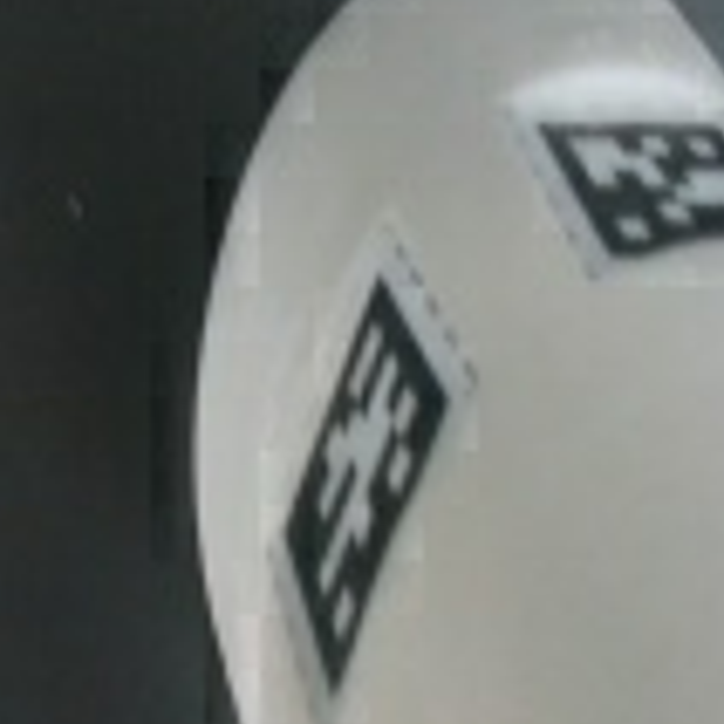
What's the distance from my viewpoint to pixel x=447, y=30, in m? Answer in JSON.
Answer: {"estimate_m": 0.113}
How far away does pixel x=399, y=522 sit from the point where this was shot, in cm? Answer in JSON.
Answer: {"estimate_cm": 9.7}
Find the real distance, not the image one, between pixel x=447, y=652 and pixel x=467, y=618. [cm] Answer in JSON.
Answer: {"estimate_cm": 0.2}
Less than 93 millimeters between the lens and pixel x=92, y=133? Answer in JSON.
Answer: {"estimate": false}
